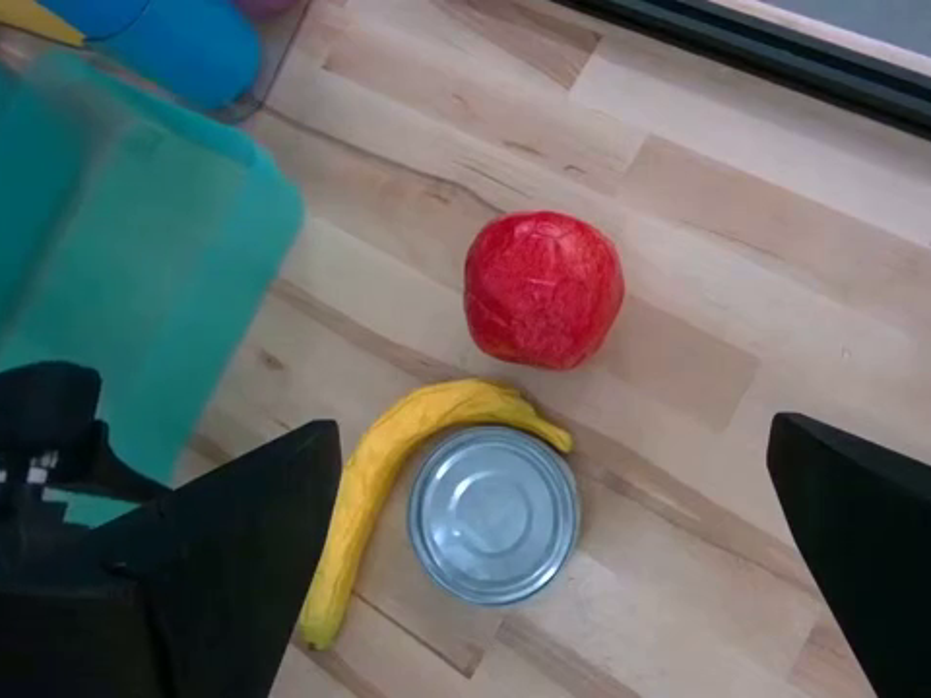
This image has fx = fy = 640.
how much do i slide the jaws over and up or down so they're lined up on the can
(Unit: centimetres)
1.7 to the left; 12.1 down
How far ahead of the fingertips is the banana, measured along the gripper's pointing direction in centimetres?
19.7
Please say if the banana is on the left or right of the tool.
left
Say whether the red fruit is less than 10cm from the pincer tips.
No.
Tell me the distance from the viewpoint to the can. (Unit: centimetres)
31.2
